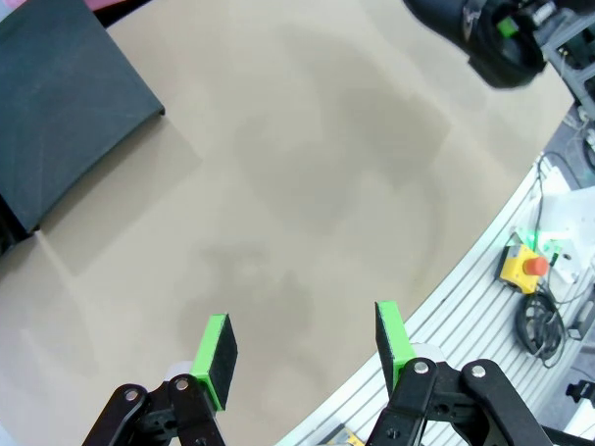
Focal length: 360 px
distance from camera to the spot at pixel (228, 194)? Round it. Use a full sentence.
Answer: The estimated depth of the spot at pixel (228, 194) from the camera is 43 cm.
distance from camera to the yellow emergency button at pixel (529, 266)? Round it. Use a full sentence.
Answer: The estimated depth of the yellow emergency button at pixel (529, 266) from the camera is 57 cm.
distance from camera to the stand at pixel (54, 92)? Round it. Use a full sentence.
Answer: The estimated depth of the stand at pixel (54, 92) from the camera is 32 cm.
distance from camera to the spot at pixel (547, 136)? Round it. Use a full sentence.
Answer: The estimated depth of the spot at pixel (547, 136) from the camera is 55 cm.
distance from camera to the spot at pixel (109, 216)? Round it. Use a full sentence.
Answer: The estimated depth of the spot at pixel (109, 216) from the camera is 39 cm.
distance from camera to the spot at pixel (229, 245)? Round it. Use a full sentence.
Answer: The estimated depth of the spot at pixel (229, 245) from the camera is 42 cm.
